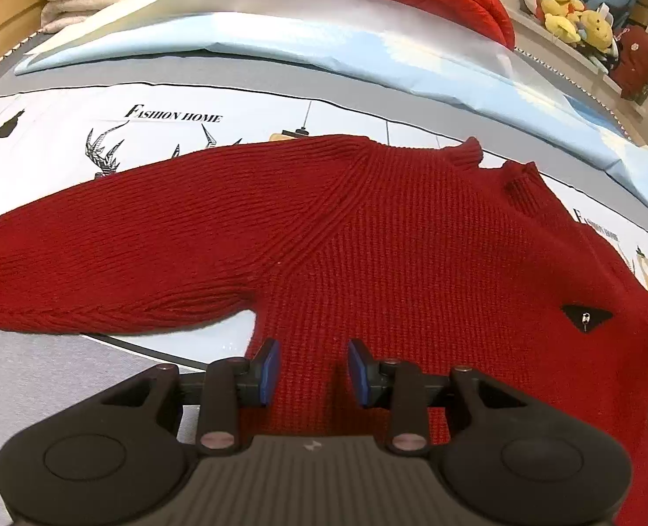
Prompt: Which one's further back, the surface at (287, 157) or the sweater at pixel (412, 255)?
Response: The surface at (287, 157).

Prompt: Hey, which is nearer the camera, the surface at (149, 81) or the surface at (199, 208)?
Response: The surface at (199, 208).

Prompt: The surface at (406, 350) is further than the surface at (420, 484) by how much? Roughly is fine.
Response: 14 centimeters.

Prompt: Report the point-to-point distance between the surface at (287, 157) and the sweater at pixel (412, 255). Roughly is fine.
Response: 13 centimeters.

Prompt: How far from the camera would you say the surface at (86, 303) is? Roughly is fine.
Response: 19 centimeters.

